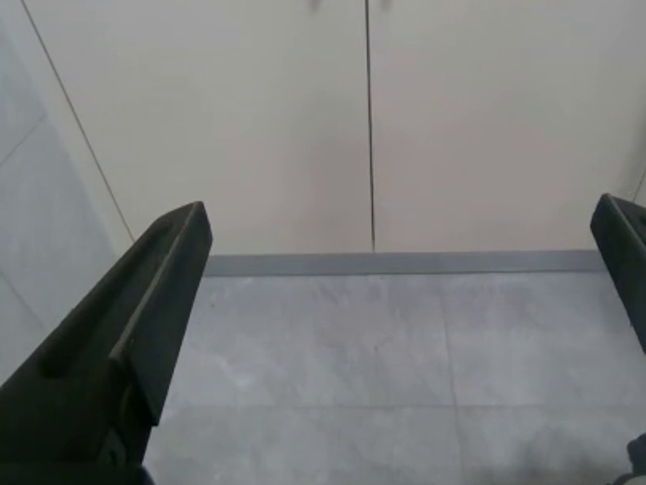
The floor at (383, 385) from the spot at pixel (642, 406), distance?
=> about 39.5 centimeters
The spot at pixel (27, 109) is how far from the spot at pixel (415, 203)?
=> about 54.4 centimeters
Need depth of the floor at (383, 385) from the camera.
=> about 82.3 centimeters
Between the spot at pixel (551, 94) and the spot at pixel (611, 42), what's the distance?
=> about 9.2 centimeters
